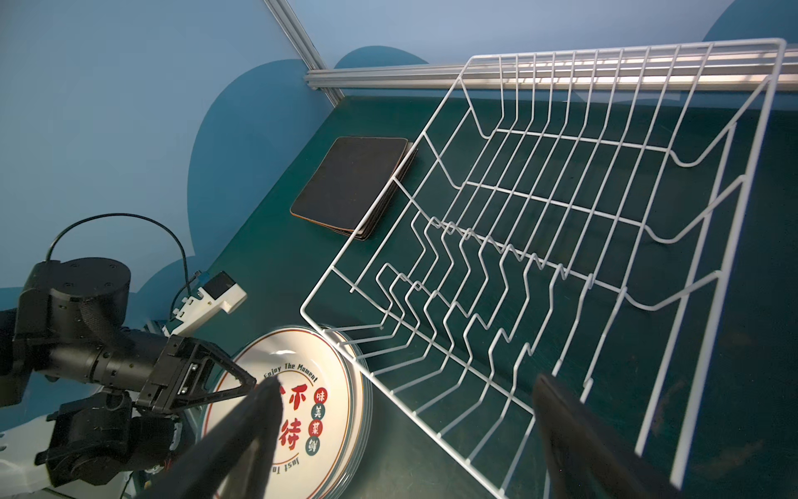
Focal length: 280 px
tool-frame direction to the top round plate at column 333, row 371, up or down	Down.
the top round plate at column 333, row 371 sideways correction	9.0 centimeters to the left.
